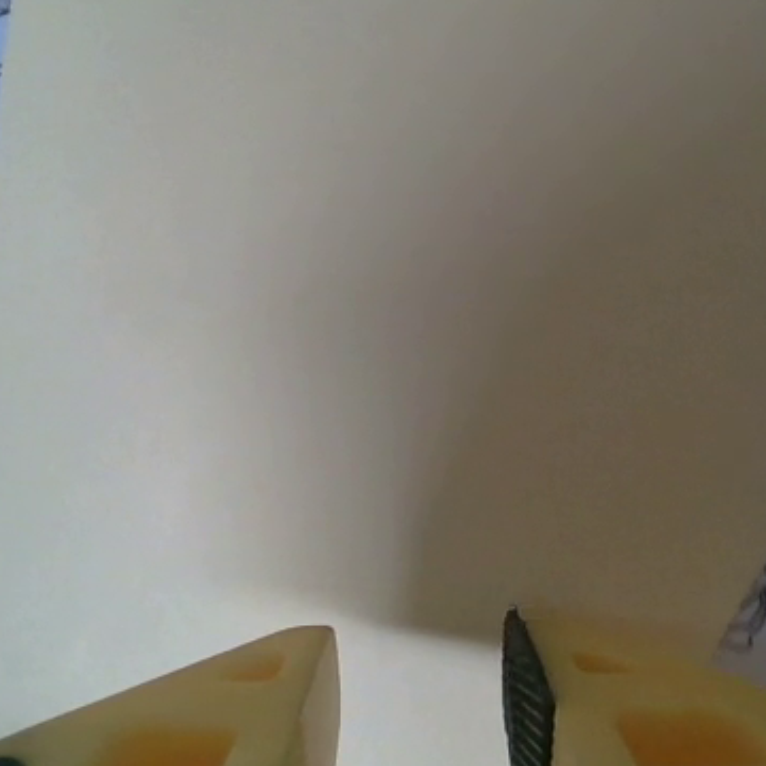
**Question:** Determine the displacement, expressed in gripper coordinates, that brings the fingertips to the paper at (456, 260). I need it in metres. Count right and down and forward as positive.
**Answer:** (0.003, -0.041, 0.019)

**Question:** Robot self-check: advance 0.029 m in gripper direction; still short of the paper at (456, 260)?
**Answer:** No

